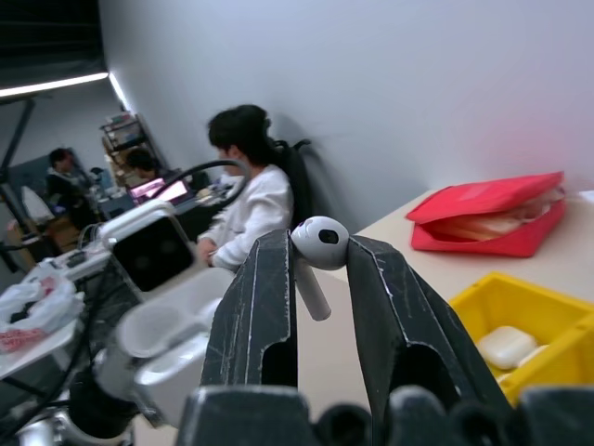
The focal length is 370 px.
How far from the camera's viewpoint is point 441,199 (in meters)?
0.672

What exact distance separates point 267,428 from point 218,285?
0.508 feet

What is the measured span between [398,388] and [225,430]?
0.106 feet

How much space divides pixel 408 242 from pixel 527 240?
0.690 feet

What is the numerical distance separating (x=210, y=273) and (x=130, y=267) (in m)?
0.047

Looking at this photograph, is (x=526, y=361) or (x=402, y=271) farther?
(x=526, y=361)

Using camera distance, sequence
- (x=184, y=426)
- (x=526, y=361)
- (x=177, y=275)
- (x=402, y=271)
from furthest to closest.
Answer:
(x=526, y=361)
(x=177, y=275)
(x=402, y=271)
(x=184, y=426)

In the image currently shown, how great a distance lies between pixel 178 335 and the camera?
0.168 meters

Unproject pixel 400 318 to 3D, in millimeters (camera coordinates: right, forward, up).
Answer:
(19, 63, -16)

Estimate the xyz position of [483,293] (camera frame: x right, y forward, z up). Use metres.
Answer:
(0.201, 0.384, -0.074)

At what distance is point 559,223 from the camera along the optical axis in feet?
1.887

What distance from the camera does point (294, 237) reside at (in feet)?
0.324

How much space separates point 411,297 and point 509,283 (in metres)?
0.366

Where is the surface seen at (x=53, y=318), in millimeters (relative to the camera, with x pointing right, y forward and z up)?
(-880, 1334, -351)

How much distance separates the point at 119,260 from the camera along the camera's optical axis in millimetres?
207

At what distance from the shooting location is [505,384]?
11.52 inches

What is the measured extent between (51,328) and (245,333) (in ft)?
5.244

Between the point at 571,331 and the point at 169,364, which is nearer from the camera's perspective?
the point at 169,364

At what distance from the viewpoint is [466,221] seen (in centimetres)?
58.7

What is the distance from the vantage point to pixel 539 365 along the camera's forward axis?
290 mm

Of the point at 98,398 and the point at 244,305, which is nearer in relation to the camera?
the point at 244,305

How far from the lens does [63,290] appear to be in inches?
54.86

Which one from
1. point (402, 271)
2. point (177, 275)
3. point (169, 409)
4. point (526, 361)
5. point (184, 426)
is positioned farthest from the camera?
point (526, 361)
